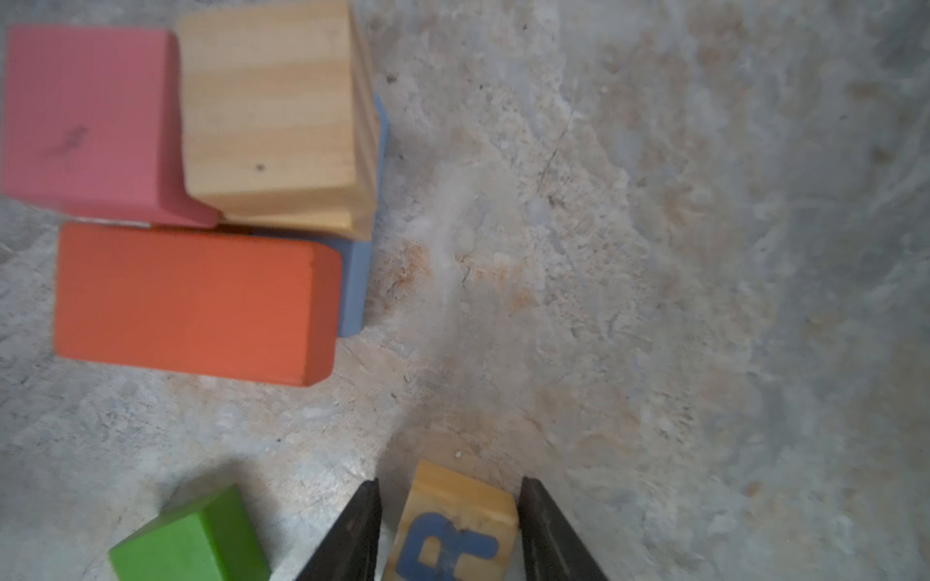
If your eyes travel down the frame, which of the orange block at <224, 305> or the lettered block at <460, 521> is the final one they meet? The lettered block
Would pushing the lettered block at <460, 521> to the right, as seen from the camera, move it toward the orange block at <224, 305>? No
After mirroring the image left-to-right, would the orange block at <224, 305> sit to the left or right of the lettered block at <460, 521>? Right
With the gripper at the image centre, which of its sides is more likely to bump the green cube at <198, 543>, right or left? Left
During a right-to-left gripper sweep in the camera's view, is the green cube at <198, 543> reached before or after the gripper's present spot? After
